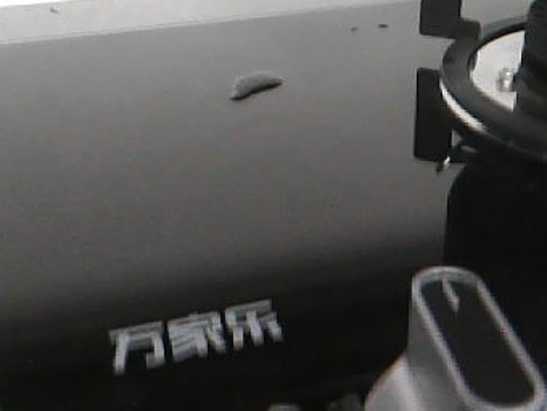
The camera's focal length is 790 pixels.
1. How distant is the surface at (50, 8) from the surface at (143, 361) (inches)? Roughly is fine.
Straight line: 15 in.
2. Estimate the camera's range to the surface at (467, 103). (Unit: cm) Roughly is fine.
Approximately 34 cm.
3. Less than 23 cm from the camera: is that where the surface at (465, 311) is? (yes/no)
Yes.
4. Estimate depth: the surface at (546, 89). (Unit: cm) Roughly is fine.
Estimated at 33 cm.
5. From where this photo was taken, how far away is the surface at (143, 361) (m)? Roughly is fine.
Approximately 0.22 m.
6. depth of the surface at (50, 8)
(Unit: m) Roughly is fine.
Maybe 0.53 m.
